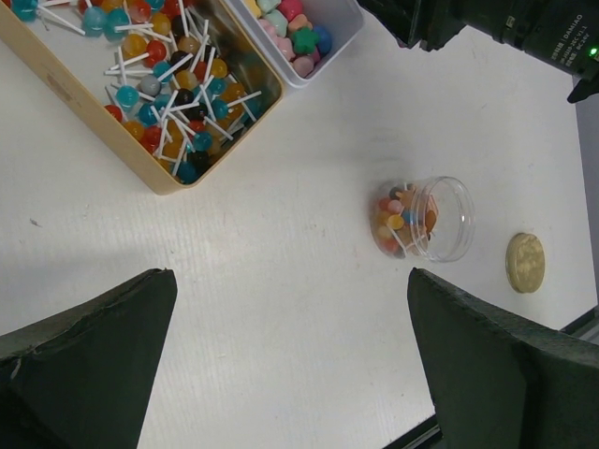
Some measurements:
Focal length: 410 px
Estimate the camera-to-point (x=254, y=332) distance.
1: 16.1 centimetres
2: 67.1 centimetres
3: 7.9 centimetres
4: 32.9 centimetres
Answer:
4
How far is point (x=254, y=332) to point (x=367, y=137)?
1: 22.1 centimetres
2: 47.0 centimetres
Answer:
1
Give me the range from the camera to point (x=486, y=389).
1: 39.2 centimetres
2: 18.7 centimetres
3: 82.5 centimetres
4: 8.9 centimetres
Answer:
4
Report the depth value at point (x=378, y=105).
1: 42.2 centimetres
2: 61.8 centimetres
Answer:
1
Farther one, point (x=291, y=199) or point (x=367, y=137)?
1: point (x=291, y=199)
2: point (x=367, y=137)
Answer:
2
